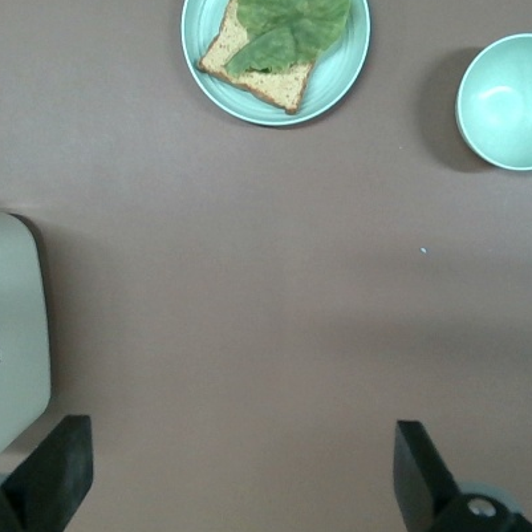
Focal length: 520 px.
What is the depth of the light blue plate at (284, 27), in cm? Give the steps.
True size ≈ 19.9 cm
Opposite edges: (182, 27), (369, 27)
Size in the image = 369 - 182 = 187 px
Distance = focal length * true size / size in the image = 520 * 19.9 / 187 = 55.3 cm
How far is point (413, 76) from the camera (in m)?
0.565
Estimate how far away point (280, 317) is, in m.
0.598
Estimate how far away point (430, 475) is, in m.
0.118
